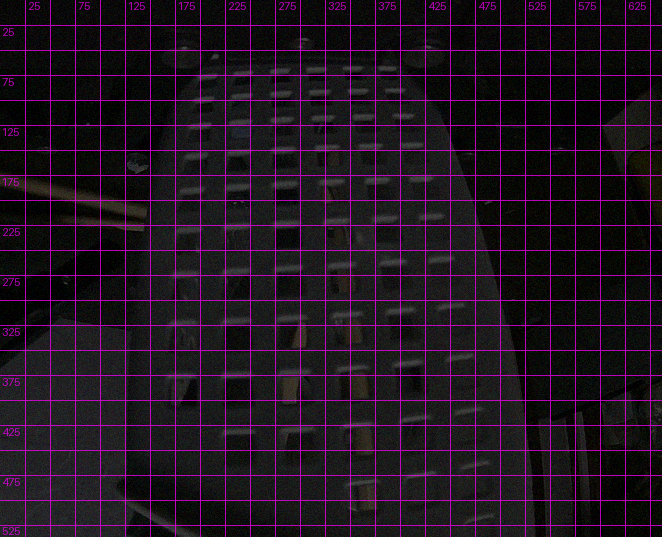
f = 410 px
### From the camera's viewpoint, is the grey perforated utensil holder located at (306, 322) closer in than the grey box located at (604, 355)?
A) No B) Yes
B)

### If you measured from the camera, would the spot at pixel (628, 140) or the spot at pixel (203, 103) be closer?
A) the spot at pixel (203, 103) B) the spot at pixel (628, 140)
A)

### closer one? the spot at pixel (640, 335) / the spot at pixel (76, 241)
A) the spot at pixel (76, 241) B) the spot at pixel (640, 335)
A)

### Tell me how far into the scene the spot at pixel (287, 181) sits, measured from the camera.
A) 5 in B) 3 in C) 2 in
B)

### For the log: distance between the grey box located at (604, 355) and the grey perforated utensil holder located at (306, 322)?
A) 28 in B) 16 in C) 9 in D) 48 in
D)

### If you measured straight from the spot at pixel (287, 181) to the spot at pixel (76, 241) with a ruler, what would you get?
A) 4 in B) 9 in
B)

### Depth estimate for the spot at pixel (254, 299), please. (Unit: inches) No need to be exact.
3 in

